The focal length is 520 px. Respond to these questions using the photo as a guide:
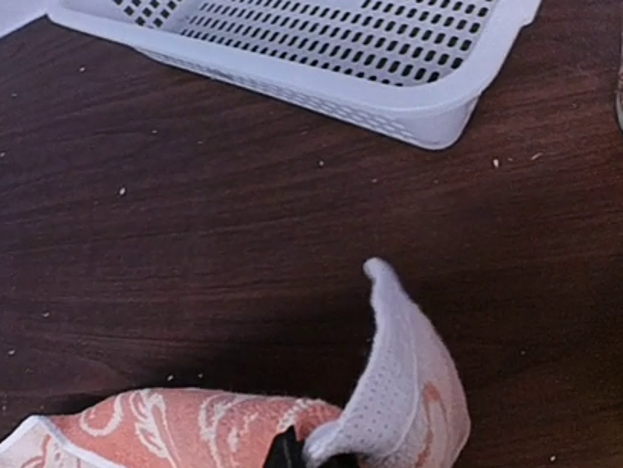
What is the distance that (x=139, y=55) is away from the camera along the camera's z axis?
1.420ft

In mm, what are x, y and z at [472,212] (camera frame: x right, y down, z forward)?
(88, -11, 272)

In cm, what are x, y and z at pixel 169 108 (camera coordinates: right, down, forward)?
(-11.2, -9.7, 38.9)

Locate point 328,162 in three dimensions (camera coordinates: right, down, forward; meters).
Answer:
(0.010, -0.044, 0.318)

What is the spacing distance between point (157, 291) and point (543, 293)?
0.762ft

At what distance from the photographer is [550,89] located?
0.921 feet

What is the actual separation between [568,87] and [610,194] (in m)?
0.073

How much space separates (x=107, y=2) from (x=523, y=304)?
0.373 m

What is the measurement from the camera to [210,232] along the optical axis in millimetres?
329

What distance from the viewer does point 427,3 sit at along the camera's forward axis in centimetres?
32.9

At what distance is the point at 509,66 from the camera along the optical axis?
29.7 centimetres

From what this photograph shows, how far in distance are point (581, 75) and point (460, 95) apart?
0.152 m

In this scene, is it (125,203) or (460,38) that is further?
(125,203)

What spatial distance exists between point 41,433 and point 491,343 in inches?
11.04

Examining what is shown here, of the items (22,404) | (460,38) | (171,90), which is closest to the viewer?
(460,38)

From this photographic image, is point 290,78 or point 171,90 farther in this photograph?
point 171,90

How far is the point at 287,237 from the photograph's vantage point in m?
0.308

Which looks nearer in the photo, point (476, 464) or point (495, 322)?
point (476, 464)

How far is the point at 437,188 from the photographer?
286 mm

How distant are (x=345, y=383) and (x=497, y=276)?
0.315 feet

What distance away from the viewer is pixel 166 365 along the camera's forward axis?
30.4cm

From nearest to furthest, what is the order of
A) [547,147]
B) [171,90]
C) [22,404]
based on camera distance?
1. [547,147]
2. [22,404]
3. [171,90]

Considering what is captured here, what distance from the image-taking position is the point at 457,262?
265mm
